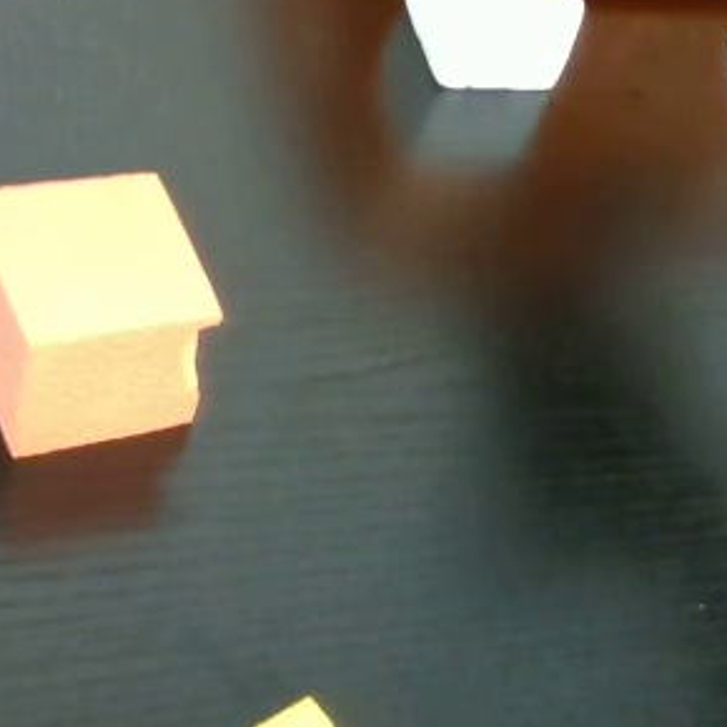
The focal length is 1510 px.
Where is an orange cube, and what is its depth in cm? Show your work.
Pixel: (86, 302)
Edges: (64, 180), (113, 436)
Size in the image = √((113 - 64)² + (436 - 180)²) = 261 px
True size ≈ 5.1 cm
Depth = focal length × true size / size in the image = 1510 × 5.1 / 261 = 29.5 cm
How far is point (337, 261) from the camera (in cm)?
35.9
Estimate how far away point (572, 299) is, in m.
0.379
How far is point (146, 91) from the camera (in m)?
0.369
